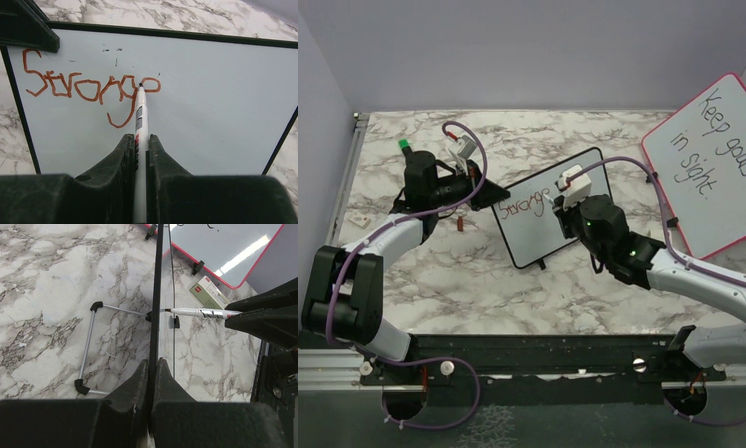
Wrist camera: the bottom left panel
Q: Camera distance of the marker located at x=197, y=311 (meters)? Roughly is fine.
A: The marker located at x=197, y=311 is at a depth of 0.21 meters.
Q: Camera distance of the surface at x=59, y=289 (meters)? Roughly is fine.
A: The surface at x=59, y=289 is at a depth of 0.34 meters.
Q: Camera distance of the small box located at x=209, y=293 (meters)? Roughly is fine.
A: The small box located at x=209, y=293 is at a depth of 0.49 meters.
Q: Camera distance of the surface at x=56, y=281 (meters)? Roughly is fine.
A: The surface at x=56, y=281 is at a depth of 0.34 meters.
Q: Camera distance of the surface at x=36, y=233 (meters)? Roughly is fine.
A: The surface at x=36, y=233 is at a depth of 0.36 meters.
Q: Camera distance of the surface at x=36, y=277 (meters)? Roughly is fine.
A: The surface at x=36, y=277 is at a depth of 0.33 meters.
